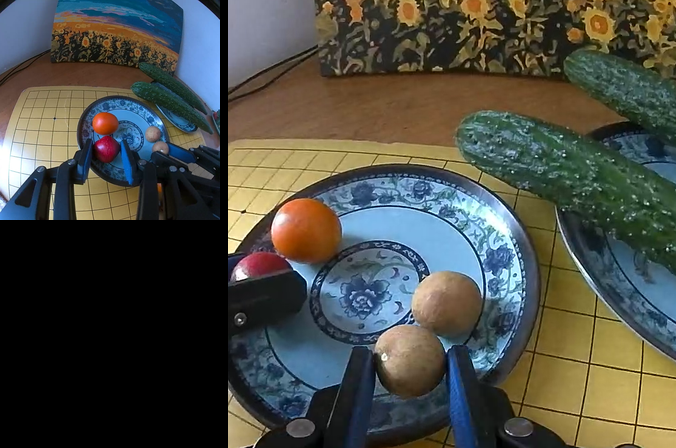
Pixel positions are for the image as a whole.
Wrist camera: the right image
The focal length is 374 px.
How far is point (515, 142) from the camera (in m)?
0.15
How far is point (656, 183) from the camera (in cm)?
11.7
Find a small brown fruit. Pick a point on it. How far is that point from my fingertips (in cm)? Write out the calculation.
Where the fingertips would meet: pixel (415, 364), depth ≈ 12.9 cm
Small brown fruit: pixel (410, 361), depth ≈ 11.0 cm
Forward = object depth - fingertip depth = 11.0 - 12.9 = -1.9 cm
Right of the fingertips ≈ -0.2 cm
Down from the fingertips ≈ -0.7 cm
Total distance = √(forward² + right² + down²) = √((-1.9)² + (-0.2)² + (-0.7)²) = 2.0 cm
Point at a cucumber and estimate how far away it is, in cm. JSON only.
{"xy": [671, 229], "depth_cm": 11.1}
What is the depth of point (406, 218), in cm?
19.3
